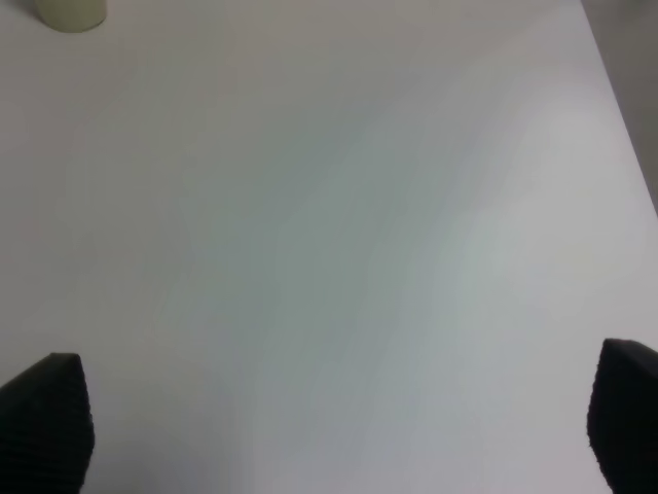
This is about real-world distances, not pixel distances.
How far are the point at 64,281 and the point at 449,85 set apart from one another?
0.335m

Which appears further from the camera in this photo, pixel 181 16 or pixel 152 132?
pixel 181 16

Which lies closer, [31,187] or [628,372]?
[628,372]

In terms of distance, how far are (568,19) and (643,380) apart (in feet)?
1.889

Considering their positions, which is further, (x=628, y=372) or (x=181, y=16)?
(x=181, y=16)

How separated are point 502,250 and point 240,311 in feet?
0.586

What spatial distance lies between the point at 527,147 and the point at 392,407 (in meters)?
0.247

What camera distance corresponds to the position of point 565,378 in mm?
360

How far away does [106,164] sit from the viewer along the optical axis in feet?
1.393

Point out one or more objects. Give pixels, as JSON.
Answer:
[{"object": "pale green cup", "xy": [70, 11]}]

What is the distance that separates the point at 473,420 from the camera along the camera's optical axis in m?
0.339

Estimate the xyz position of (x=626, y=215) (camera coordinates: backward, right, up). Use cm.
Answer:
(-44.5, 21.3, 2.5)

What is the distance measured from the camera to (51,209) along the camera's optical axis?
398 mm

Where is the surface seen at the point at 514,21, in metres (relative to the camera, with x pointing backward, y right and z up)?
(-0.585, 0.176, 0.215)

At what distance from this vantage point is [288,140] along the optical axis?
45.8 centimetres

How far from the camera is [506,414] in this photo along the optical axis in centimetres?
34.3

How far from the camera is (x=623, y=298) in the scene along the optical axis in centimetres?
39.9

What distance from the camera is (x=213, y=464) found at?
312 mm
